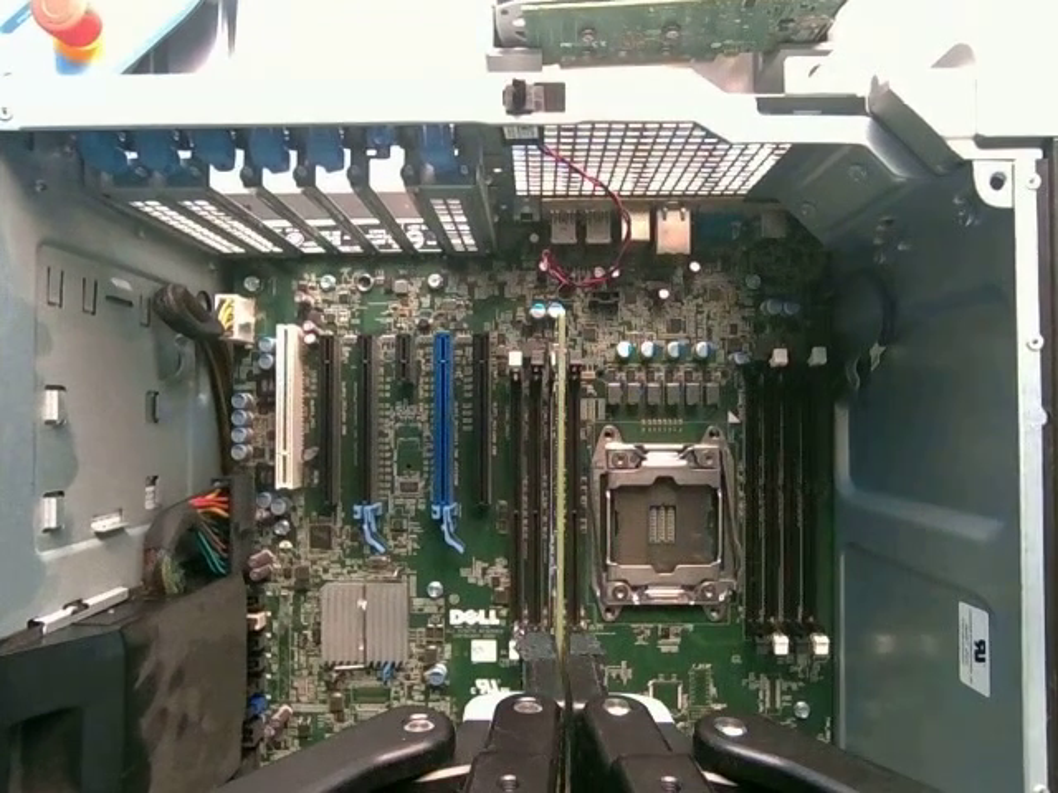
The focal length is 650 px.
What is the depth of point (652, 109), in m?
0.201
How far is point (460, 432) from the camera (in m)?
0.349
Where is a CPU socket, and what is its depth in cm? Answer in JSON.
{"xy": [667, 544], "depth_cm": 34.4}
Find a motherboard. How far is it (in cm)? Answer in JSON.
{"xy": [498, 453], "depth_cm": 34.8}
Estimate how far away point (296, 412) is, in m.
0.343
